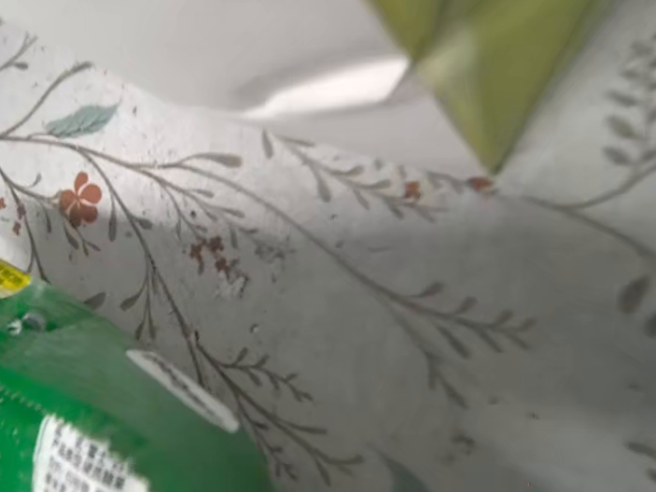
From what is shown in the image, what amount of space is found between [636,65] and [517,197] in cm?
2.9

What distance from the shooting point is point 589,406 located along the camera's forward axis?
0.414 feet

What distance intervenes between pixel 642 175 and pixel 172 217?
10.1cm

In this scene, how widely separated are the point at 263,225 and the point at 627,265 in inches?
2.85

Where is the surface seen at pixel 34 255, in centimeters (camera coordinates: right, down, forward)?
(-9.0, 0.3, 17.6)

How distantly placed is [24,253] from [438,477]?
12.9 cm

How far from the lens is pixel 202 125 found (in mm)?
157

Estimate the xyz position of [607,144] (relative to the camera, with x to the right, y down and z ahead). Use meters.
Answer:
(0.048, -0.017, 0.126)

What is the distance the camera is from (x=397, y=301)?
13.9 cm

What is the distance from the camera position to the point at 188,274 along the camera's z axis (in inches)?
6.19

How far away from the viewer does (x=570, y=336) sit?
127mm

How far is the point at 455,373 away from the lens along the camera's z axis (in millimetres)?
134

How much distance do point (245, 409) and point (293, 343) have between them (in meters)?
0.020

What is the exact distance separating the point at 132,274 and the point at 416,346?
76mm

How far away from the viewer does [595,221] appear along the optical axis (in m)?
0.127

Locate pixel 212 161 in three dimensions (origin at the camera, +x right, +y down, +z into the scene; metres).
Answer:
(-0.030, -0.020, 0.156)

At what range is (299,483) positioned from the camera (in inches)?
5.69

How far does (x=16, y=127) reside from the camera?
182mm
